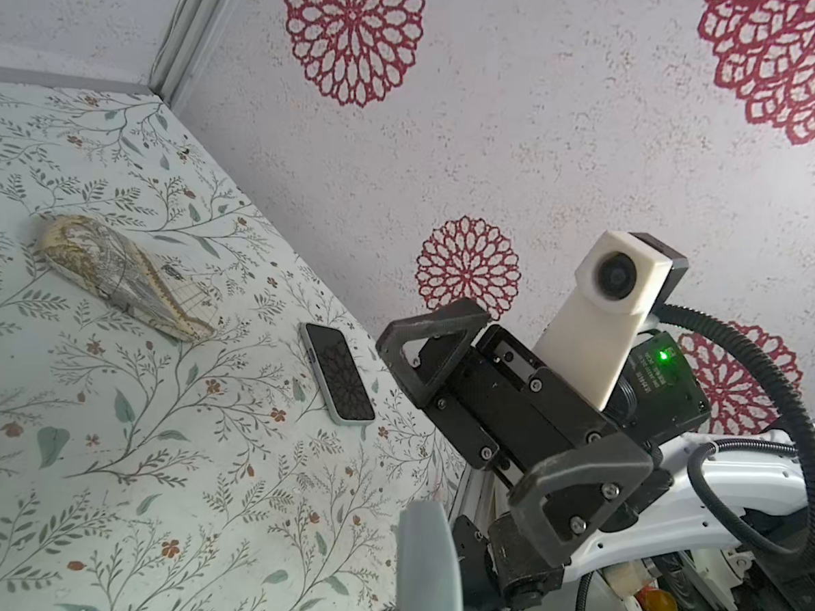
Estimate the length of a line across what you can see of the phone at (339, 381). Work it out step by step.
True span ≈ 14.1 cm
Edge pixels: (318, 324), (356, 424)
Span in pixels = √((356 - 318)² + (424 - 324)²) = 107 px
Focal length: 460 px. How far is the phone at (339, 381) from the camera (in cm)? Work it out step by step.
Depth = focal length × true span / span in pixels = 460 × 14.1 / 107 = 60.6 cm
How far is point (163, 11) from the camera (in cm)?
64.4
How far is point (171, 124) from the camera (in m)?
0.658
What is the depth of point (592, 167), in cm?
63.1
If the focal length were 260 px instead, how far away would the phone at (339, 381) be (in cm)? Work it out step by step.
Depth = focal length × true span / span in pixels = 260 × 14.1 / 107 = 34.3 cm
